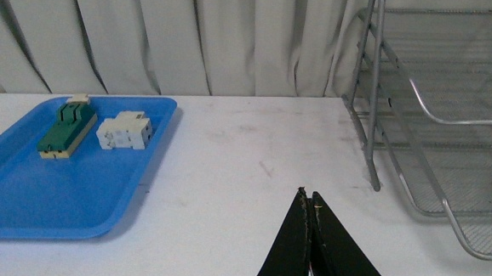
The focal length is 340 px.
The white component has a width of 8.2 centimeters.
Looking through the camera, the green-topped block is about 54.9 centimeters away.
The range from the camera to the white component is 53.5 centimeters.
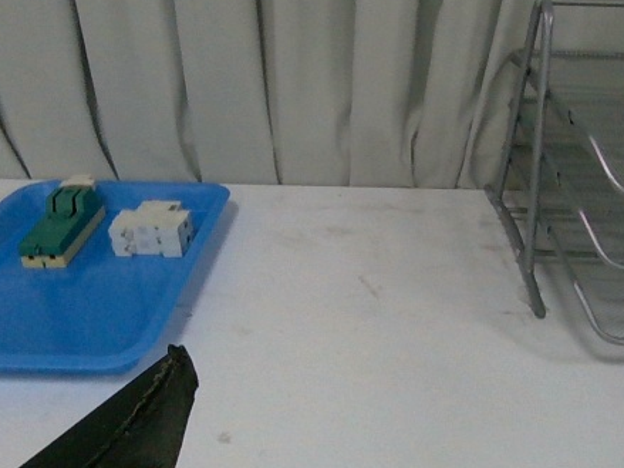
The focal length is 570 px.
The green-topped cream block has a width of 5.2 centimeters.
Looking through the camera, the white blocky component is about 58.5 centimeters away.
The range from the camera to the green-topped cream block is 59.8 centimeters.
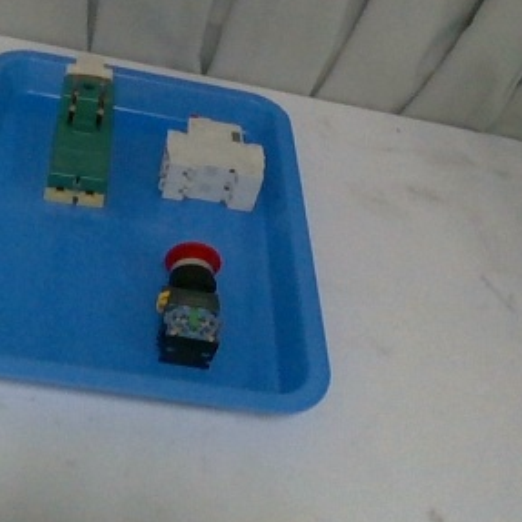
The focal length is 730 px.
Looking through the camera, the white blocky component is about 54.7 centimeters away.
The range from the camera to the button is 44.8 centimeters.
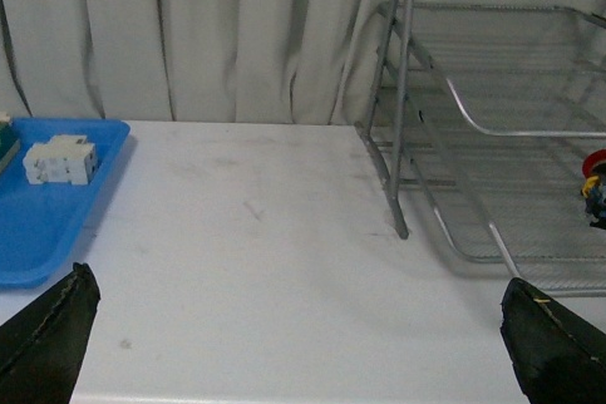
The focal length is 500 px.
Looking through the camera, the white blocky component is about 58.5 centimeters away.
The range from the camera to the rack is 53.8 centimeters.
